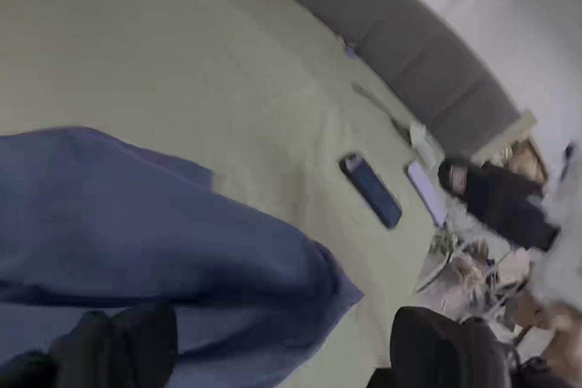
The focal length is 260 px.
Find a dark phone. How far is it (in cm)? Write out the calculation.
Location: (353, 164)
Endpoints: (346, 155), (397, 222)
Size in the image = √((397 - 346)² + (222 - 155)²) = 84 px
Actual size ≈ 14.7 cm
Depth = focal length × actual size / size in the image = 260 × 14.7 / 84 = 45.5 cm
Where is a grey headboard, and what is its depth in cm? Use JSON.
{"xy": [426, 64], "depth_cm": 61.0}
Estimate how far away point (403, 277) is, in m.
0.38
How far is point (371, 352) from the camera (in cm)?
27.7
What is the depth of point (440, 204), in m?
0.56
